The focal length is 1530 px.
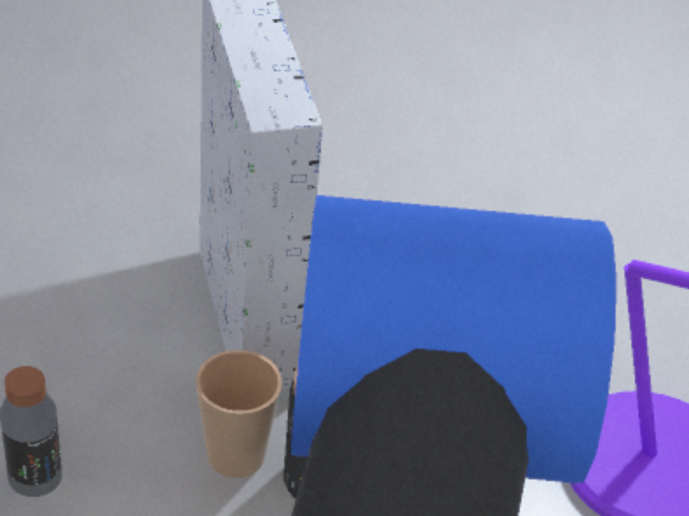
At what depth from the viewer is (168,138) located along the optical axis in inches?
59.81

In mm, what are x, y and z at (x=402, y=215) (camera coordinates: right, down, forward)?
(20, -15, 529)

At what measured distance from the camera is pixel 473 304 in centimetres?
50.5

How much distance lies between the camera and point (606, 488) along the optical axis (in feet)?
3.977

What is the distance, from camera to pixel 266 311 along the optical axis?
3.925 ft

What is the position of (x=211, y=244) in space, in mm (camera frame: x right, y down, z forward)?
(-114, -11, 1320)

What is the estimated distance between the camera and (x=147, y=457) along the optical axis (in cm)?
122.2

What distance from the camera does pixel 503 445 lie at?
49.4 cm

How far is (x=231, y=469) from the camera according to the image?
120.5 centimetres

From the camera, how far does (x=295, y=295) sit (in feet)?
3.912
